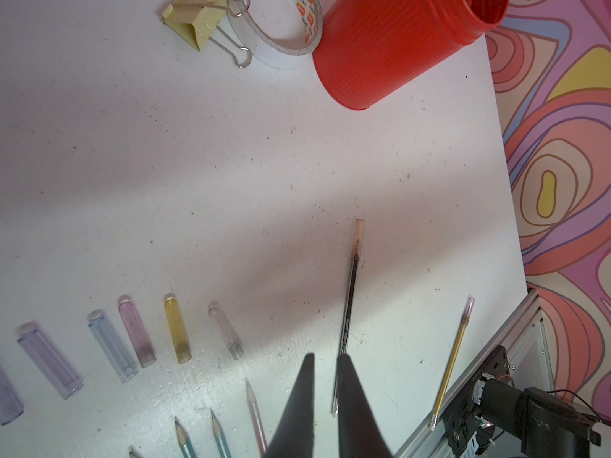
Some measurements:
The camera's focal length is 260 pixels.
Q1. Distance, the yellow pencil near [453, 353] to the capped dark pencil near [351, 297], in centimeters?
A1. 24.0 cm.

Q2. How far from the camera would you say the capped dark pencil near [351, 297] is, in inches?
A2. 11.7 in.

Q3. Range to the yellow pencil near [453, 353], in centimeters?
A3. 39.7 cm.

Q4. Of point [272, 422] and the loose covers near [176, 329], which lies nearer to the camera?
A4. The loose covers near [176, 329].

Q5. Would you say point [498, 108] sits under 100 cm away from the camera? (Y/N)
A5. Y.

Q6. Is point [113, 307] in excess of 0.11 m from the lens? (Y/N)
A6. Y.

